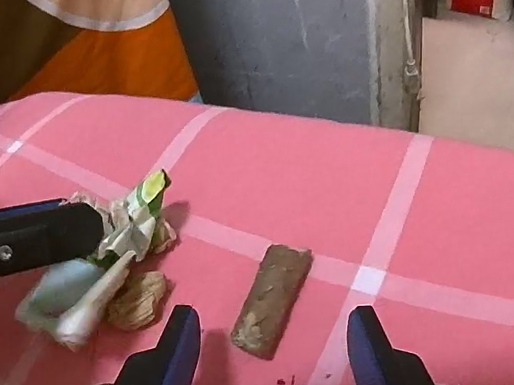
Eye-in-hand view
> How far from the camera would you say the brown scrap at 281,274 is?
~129 mm
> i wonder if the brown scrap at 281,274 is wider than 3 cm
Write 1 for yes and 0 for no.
0
